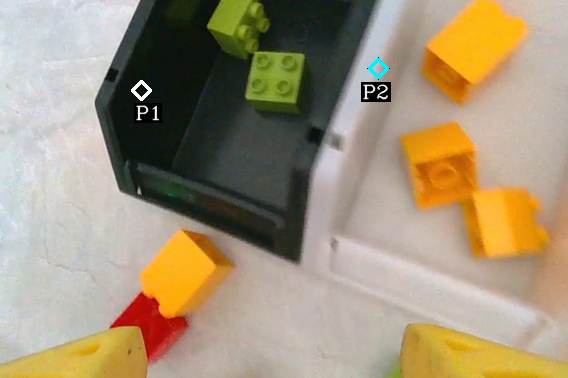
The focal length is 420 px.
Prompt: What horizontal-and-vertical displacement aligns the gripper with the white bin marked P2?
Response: 4.6 cm to the right and 3.9 cm up, then it's aligned.

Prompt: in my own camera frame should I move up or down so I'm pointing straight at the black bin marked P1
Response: Up from the camera's view.

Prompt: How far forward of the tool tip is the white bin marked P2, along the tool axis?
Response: 11.8 cm.

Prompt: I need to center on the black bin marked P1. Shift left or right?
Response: The answer is left.

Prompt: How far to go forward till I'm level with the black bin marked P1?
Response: 16.6 cm or so.

